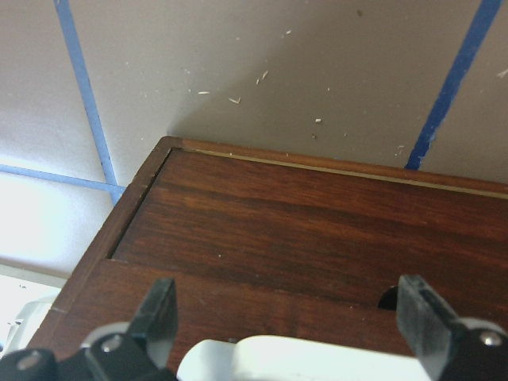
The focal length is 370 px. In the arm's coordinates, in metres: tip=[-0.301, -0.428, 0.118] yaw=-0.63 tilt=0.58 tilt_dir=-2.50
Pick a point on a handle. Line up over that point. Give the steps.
Handle: at (301, 356)
Going straight down, the gripper lands at: (314, 121)
Gap right in the image ≈ 0.010 m, ignoring height (the point only appears left of the landing spot because of the viewpoint)
Gap up in the image ≈ -0.009 m
Image right, in the arm's axes = (cos(yaw), sin(yaw)) = (cos(-0.63), sin(-0.63)) = (0.808, -0.589)
Image up, in the arm's axes = (-sin(yaw), cos(yaw)) = (0.589, 0.808)
Move = gap right * image right + gap up * image up = 0.010 * (0.808, -0.589) + (-0.009) * (0.589, 0.808) = (0.003, -0.013) m
Goal = tip + move = (-0.301, -0.428) + (0.003, -0.013) = (-0.298, -0.441) m
Length of the move = sqrt(0.003^2 + (-0.013)^2) = 0.013 m
Lined up before moving (within 0.02 m)? 0.013 < 0.02, so yes
